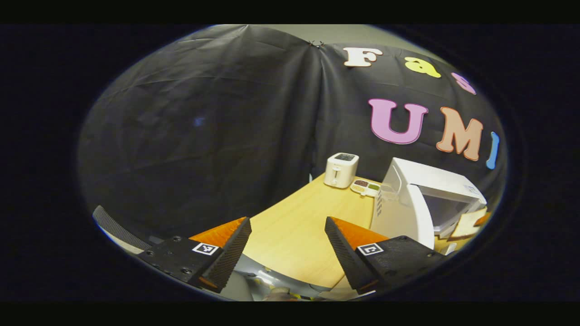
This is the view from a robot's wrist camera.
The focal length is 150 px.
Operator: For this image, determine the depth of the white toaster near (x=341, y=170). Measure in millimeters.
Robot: 584mm
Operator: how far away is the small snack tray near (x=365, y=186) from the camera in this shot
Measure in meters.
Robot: 0.613m
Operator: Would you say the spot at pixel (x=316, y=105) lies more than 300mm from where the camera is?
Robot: yes
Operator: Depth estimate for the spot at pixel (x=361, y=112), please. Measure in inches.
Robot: 25.9in
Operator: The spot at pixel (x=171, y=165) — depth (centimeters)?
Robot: 38.7cm
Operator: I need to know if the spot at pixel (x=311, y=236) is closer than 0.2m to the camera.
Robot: no
